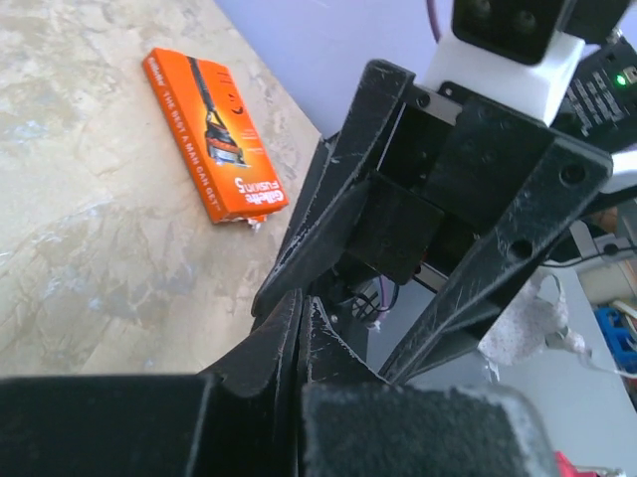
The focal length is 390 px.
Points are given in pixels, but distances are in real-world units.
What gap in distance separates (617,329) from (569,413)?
2.100ft

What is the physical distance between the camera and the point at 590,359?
223.5 centimetres

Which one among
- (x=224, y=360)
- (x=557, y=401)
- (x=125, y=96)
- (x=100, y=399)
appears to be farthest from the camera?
(x=557, y=401)

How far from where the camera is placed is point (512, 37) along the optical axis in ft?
0.491

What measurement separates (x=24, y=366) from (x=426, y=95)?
0.253 metres

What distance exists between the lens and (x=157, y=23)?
41.5cm

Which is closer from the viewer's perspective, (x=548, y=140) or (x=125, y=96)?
(x=548, y=140)

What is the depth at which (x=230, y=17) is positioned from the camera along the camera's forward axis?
0.569m

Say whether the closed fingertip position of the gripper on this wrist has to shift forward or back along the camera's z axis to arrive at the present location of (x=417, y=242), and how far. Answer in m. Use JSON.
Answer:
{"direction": "forward", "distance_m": 0.044}

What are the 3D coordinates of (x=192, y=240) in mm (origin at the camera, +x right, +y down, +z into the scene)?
(-116, -1, 341)

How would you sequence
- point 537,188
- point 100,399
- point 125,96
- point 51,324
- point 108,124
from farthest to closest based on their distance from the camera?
point 125,96
point 108,124
point 51,324
point 537,188
point 100,399

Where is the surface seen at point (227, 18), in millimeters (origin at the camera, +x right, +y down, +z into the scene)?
(-144, -331, 569)

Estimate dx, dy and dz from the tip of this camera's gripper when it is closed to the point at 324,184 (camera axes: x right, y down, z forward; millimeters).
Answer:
(8, -49, 20)

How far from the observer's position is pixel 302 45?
592 millimetres

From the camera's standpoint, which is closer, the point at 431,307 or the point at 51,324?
the point at 431,307

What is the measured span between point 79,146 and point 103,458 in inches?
12.66

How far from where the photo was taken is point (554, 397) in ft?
7.001

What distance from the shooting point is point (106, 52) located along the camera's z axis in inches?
13.59

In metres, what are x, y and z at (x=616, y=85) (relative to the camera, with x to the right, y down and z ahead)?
(0.143, -0.076, 0.188)

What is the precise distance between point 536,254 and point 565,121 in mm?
98

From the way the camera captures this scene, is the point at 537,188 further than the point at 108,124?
No

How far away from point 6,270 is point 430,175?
243mm

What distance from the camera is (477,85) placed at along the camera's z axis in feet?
0.548

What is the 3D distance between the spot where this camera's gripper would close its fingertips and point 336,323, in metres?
0.306

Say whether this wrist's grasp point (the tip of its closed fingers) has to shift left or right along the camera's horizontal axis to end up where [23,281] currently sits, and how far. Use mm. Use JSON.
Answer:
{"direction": "left", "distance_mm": 171}

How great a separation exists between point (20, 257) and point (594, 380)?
105.42 inches

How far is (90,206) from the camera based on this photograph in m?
0.278
